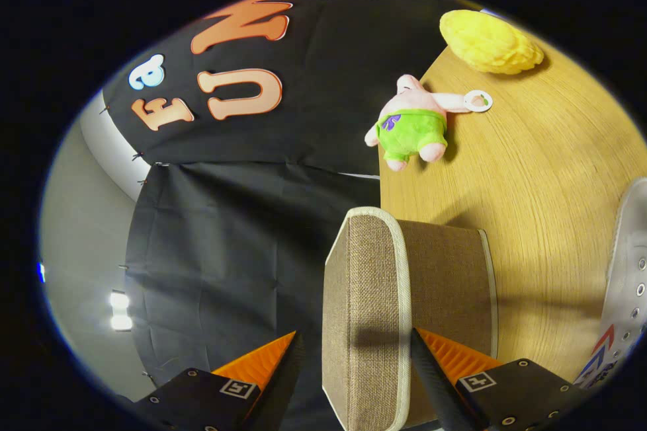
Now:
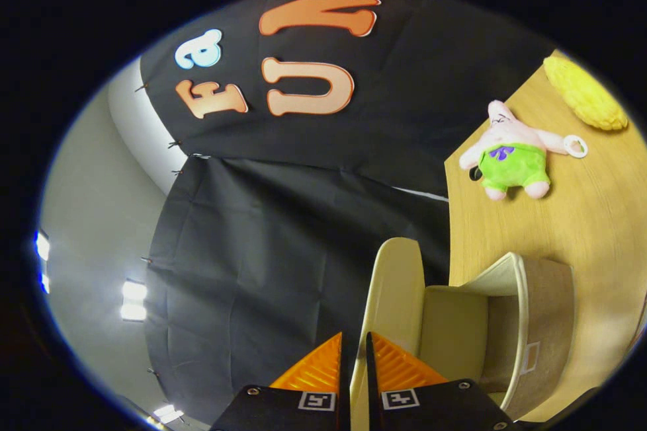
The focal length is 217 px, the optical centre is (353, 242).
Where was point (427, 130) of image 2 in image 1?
[359, 115]
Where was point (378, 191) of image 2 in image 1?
[323, 178]
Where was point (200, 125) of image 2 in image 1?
[157, 136]
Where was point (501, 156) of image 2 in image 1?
[390, 125]
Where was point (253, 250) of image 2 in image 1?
[212, 246]
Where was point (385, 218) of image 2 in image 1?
[333, 203]
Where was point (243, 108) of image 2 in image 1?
[190, 117]
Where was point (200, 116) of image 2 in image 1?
[155, 129]
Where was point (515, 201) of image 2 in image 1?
[425, 170]
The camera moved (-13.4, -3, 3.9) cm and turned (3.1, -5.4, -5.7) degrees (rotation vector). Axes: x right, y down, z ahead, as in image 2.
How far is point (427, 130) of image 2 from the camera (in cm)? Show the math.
Same point in image 1: (359, 115)
Lens distortion: too large to triangulate
Depth ~ 68.7 cm
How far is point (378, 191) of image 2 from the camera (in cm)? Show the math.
Same point in image 1: (323, 178)
Lens distortion: too large to triangulate
Depth ~ 97.9 cm
